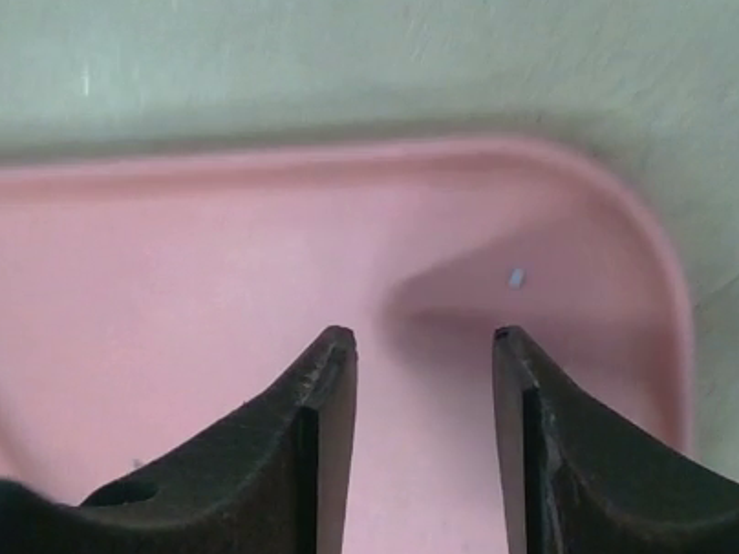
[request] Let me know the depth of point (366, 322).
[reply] 0.161 m
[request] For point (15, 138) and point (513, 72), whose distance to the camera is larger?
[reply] point (15, 138)
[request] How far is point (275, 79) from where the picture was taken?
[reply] 0.157 m
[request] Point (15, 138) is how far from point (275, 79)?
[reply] 0.064 m
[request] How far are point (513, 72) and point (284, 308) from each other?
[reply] 0.066 m
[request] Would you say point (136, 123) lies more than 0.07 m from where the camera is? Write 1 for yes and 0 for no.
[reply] 1
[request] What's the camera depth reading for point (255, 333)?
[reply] 0.170 m
